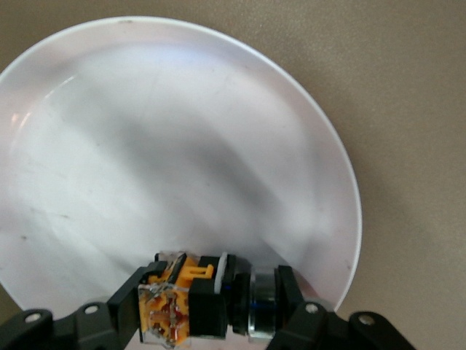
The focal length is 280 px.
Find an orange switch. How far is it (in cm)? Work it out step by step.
Pixel: (169, 309)
Edge pixels: (138, 287), (188, 307)
Size in pixels = sqrt((188 - 138)^2 + (307 - 287)^2) = 54 px
True size ≈ 2.4 cm
Distance from the camera = focal length * true size / size in pixels = 280 * 2.4 / 54 = 12.4 cm
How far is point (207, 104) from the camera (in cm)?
12.3
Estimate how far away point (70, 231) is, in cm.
14.9
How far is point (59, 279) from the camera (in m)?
0.16
